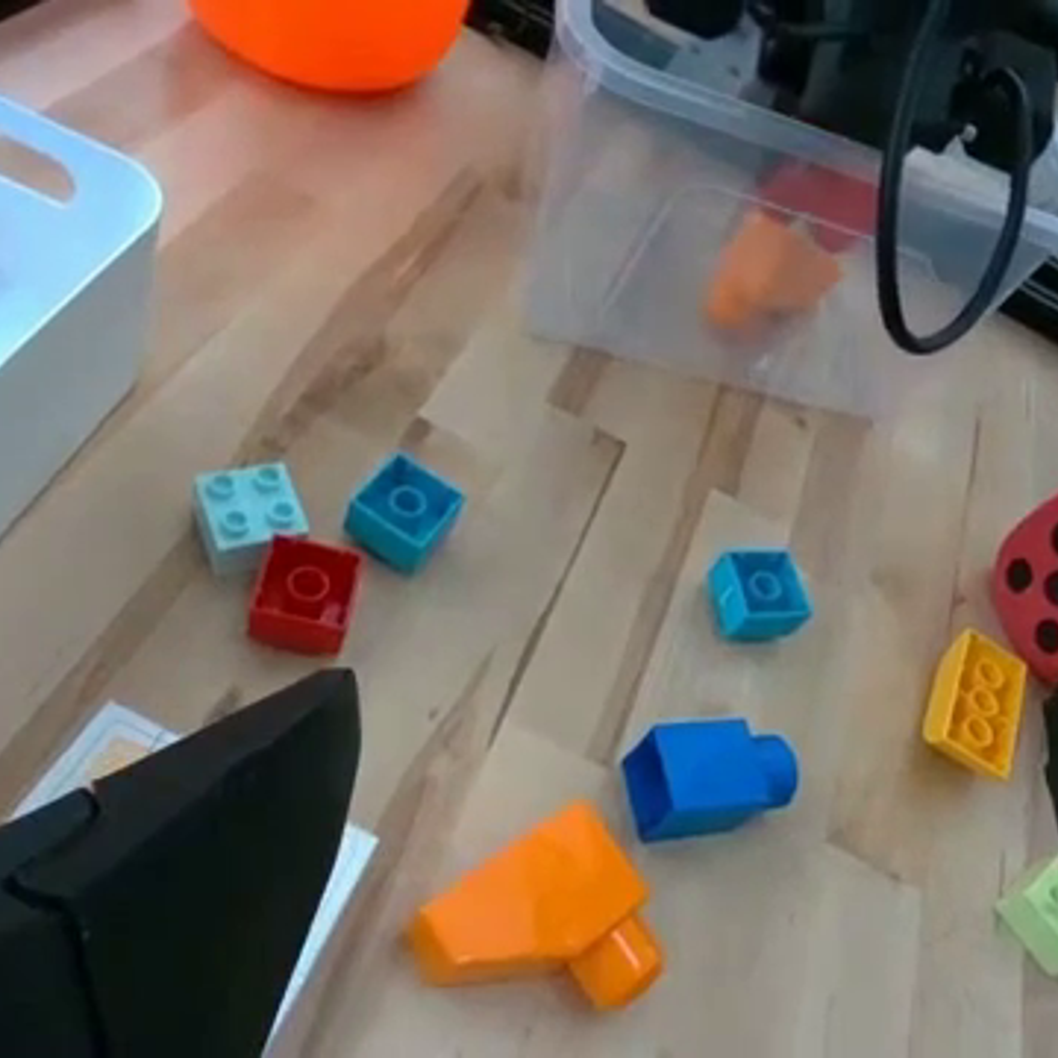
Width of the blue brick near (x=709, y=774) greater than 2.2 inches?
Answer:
no
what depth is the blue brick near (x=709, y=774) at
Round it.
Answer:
approx. 13 inches
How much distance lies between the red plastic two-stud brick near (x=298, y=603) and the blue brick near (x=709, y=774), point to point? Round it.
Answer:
approx. 6 inches
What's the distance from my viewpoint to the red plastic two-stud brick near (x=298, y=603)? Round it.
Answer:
approx. 12 inches
